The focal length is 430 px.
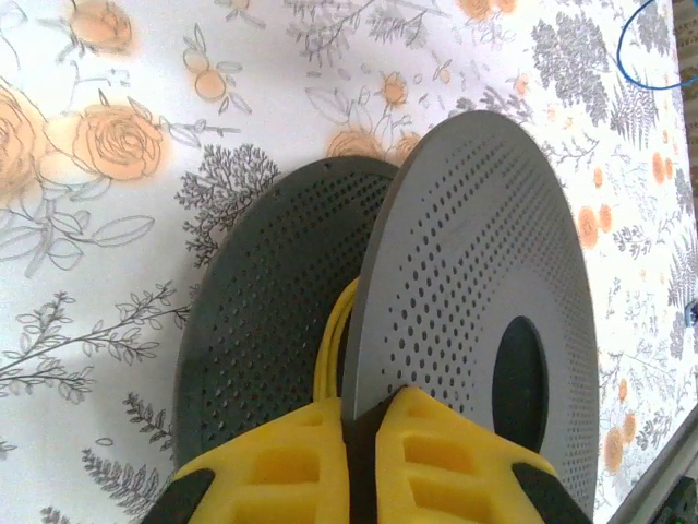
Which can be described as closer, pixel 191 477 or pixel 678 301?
pixel 191 477

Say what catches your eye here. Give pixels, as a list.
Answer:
- yellow cable (331, 349)

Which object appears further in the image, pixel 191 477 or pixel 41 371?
pixel 41 371

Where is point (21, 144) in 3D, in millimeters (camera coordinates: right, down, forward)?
(-102, -36, 130)

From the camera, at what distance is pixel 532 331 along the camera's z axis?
15.8 cm

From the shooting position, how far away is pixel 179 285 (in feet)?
0.514

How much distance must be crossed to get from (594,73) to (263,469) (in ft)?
1.530

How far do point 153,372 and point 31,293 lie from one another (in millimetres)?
46

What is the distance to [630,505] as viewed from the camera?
0.399 m

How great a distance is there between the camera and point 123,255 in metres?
0.145

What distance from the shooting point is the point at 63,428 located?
0.132 m

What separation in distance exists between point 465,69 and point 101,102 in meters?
0.216

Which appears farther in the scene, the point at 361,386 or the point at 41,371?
the point at 41,371

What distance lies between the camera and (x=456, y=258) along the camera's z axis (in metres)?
0.118

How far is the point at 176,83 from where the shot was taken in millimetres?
160

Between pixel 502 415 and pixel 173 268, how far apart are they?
5.13 inches

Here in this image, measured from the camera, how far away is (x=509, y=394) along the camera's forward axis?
0.507ft

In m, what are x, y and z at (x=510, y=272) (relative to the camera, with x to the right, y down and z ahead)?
(0.054, 0.003, 0.144)
